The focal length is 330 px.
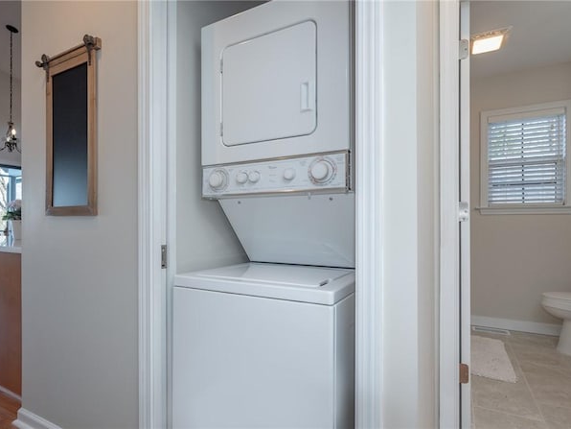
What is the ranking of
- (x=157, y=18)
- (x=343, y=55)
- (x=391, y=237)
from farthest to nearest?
(x=157, y=18), (x=343, y=55), (x=391, y=237)

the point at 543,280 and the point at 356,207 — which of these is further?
the point at 543,280

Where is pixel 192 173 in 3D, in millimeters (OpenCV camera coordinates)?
(-411, -182, 1472)

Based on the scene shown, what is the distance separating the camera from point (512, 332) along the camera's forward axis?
3.28m

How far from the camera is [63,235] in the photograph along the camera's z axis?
5.51 feet

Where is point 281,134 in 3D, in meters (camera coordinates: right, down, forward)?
(-0.02, -0.29, 1.21)

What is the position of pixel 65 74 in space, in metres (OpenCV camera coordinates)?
(-1.10, -0.70, 1.68)

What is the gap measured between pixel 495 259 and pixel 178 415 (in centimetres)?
340

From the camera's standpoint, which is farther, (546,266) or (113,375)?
(546,266)

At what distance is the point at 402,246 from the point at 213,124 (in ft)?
2.99

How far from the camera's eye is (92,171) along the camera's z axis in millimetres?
1548

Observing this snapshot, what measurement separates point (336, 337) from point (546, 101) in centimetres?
359

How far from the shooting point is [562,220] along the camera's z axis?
3139 mm

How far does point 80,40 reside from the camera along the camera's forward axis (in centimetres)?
161

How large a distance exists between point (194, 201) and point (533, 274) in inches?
136

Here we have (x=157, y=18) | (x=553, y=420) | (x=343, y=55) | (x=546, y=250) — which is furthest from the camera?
(x=546, y=250)

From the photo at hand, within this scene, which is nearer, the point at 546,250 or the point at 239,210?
the point at 239,210

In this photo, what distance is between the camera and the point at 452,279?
4.60ft

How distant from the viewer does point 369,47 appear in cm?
91

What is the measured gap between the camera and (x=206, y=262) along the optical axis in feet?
5.03

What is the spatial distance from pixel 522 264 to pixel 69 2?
4139mm

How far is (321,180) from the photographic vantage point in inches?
44.5

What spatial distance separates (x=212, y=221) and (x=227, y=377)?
704mm
